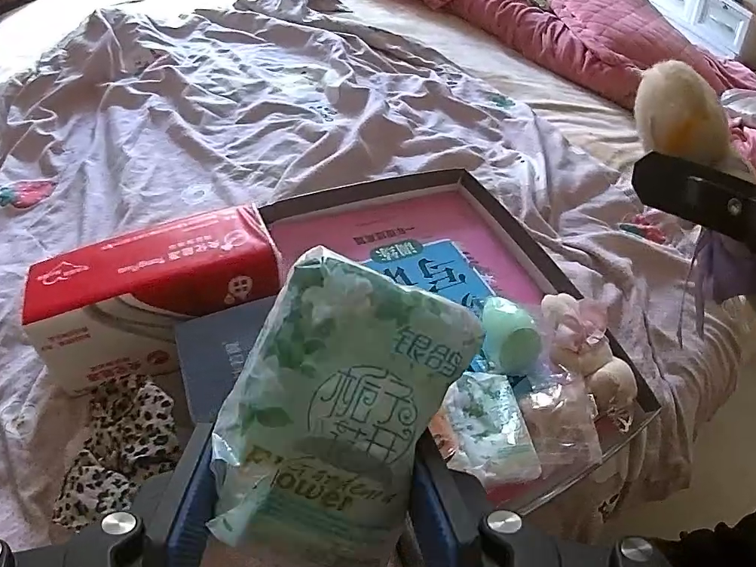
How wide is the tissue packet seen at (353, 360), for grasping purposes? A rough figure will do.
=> ~0.04 m
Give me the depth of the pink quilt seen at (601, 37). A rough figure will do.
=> ~0.66 m
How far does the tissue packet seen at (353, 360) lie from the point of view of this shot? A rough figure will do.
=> ~0.10 m
